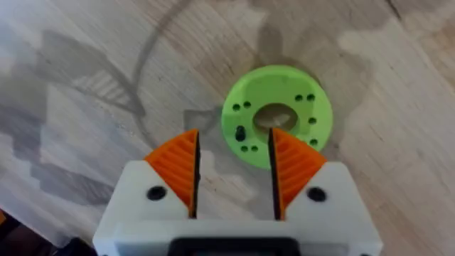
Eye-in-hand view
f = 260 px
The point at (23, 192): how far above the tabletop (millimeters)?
0
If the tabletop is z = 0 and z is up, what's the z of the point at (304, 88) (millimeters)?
20
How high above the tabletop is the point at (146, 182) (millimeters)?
117
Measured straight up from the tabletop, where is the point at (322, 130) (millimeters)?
19
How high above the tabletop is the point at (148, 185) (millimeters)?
119
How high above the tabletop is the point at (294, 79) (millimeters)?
20
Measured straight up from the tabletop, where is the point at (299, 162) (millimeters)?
93
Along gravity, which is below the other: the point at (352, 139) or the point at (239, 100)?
point at (352, 139)
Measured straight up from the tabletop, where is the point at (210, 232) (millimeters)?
147
